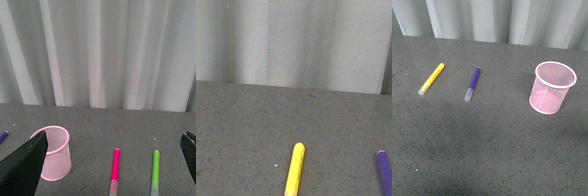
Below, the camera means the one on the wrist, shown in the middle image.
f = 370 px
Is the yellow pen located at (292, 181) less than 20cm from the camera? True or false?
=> false
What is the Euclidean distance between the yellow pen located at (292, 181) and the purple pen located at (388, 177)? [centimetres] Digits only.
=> 12.7
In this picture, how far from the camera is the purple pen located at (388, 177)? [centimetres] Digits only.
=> 49.6
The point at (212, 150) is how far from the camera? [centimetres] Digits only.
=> 51.8
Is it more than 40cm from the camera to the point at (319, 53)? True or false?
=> true
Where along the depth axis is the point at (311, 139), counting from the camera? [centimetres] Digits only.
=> 56.6
